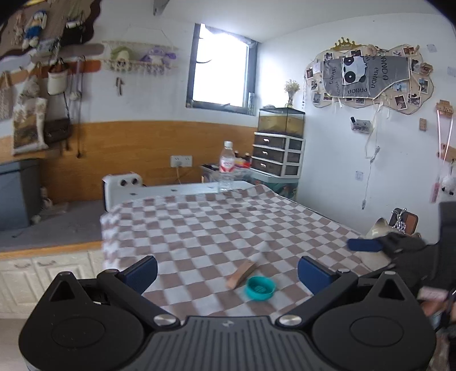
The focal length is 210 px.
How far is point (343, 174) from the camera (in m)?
1.17
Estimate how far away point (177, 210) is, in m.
0.66
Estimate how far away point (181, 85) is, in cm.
137.1
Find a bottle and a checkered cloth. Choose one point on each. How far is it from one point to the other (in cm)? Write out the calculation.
Bottle: at (227, 156), depth ≈ 81.5 cm
Checkered cloth: at (198, 237), depth ≈ 51.7 cm
Difference across the image ≈ 28.3 cm
Depth difference = 81.5 - 51.7 = 29.8 cm
Straight-line distance = sqrt(difference across the image^2 + depth difference^2) = sqrt(28.3^2 + 29.8^2) = 41.1 cm
